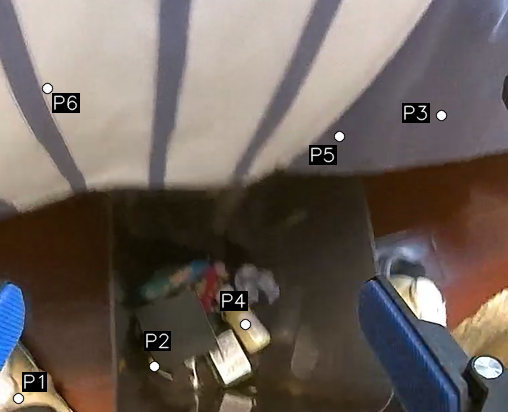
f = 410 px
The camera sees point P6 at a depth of 13 cm.
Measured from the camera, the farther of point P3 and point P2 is point P2.
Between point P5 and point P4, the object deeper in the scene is point P4.
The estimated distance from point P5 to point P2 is 32 cm.
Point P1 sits 33 cm from the camera.
